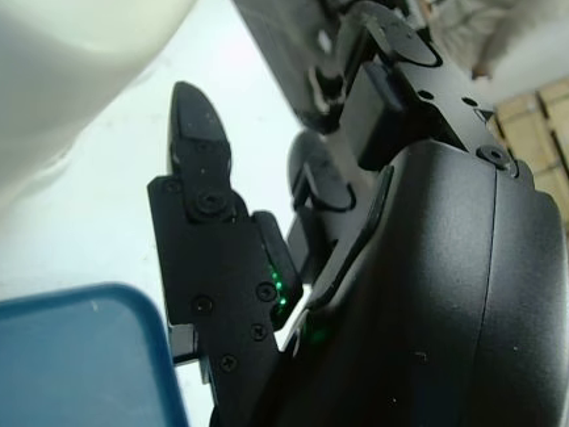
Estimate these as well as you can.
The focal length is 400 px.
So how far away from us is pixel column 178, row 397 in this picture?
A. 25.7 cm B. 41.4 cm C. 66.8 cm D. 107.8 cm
A.
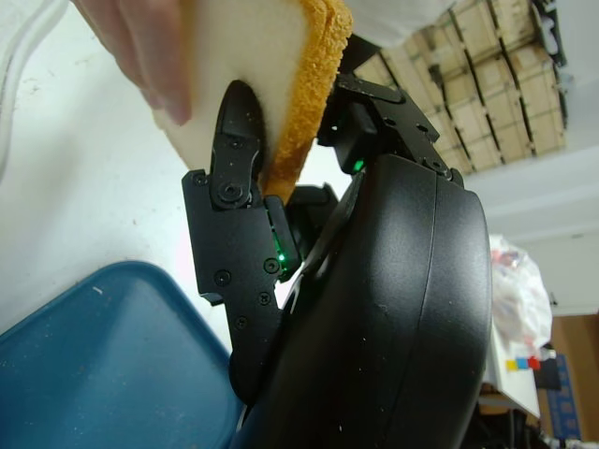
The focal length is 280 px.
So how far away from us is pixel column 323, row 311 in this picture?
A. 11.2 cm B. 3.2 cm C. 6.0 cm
C.
